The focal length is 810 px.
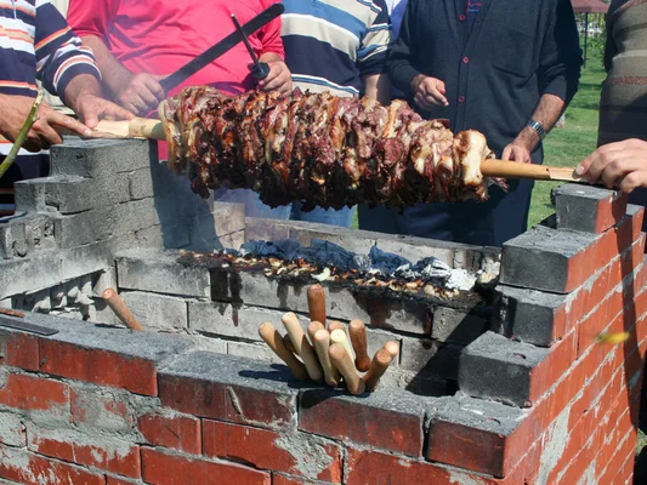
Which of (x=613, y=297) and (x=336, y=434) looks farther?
(x=613, y=297)

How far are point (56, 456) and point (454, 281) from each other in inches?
72.1

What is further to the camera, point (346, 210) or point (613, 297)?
point (346, 210)

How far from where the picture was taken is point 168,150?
406 centimetres

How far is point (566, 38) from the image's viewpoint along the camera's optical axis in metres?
5.59

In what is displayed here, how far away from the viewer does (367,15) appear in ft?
19.8

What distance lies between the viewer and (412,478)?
252 cm

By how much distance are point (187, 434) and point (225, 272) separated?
116cm

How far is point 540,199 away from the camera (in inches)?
469

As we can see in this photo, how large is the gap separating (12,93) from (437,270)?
227 cm

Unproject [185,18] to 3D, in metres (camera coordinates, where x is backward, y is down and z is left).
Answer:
(-5.30, -1.47, 0.91)

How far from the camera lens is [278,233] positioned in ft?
16.4

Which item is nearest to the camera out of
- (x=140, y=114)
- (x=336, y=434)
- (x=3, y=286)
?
(x=336, y=434)

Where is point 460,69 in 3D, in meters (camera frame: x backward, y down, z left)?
(-5.71, -1.22, -0.97)

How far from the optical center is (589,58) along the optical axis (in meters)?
42.6

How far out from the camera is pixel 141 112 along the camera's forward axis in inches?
192

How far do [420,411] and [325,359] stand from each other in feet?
1.11

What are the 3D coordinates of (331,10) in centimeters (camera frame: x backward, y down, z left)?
(-591, -169, -6)

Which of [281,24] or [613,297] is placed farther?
[281,24]

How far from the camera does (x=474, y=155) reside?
11.0 feet

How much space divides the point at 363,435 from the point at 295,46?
12.9 ft

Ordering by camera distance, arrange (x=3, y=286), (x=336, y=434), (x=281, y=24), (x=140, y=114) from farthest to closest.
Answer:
(x=281, y=24)
(x=140, y=114)
(x=3, y=286)
(x=336, y=434)

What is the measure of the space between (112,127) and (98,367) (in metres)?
1.65
